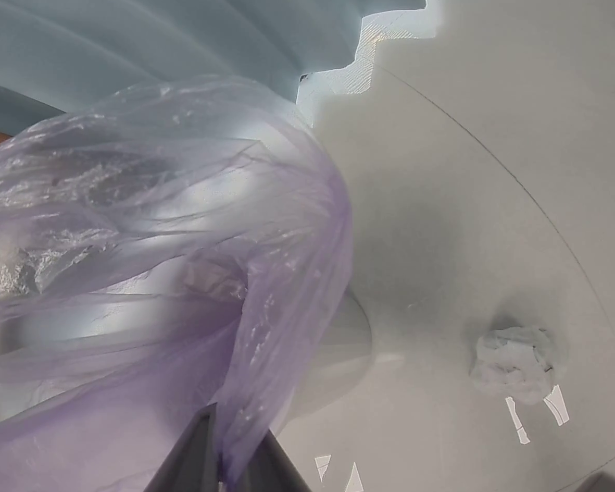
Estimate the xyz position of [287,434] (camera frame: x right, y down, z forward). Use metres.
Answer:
(-0.017, 0.309, 0.390)

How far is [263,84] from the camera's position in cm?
46.7

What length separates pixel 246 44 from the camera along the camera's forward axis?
1.405ft

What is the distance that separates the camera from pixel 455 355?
0.319 metres

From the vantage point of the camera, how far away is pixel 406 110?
0.448 metres

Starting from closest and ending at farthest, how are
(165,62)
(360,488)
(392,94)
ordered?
(360,488) < (165,62) < (392,94)

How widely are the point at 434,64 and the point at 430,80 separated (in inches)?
1.53

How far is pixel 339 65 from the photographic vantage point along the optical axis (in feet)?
1.663

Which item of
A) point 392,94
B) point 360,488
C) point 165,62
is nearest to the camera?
point 360,488

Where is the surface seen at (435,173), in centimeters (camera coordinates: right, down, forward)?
(19.1, -10.6, 39.8)

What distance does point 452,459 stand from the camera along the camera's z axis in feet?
0.896

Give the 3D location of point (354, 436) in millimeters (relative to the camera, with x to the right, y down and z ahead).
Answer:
(82, 267, 344)

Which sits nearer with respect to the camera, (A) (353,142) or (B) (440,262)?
(B) (440,262)

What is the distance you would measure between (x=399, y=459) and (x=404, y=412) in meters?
0.066

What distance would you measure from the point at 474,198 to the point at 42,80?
0.680 metres

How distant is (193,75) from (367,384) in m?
0.581

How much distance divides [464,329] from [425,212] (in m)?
0.163

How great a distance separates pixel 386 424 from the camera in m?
0.330

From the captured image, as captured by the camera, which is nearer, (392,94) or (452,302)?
(452,302)

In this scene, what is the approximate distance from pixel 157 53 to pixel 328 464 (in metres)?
0.720

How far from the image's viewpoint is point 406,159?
426mm

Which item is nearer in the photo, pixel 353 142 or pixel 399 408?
pixel 399 408

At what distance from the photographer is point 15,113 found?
277mm
